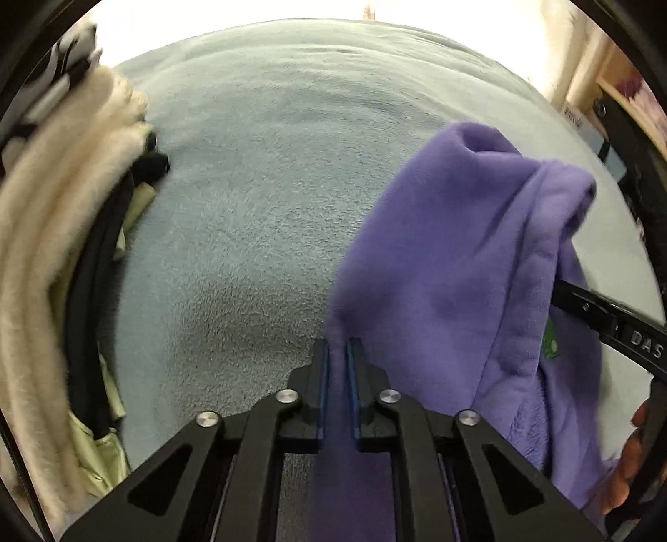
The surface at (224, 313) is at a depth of 0.11 m.
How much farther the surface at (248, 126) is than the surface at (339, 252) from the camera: 0.03 m.
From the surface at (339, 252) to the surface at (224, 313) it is 0.06 m.
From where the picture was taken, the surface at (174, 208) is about 0.13 m away.
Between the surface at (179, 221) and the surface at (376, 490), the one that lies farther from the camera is the surface at (179, 221).
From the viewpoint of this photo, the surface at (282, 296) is 0.11 m away.
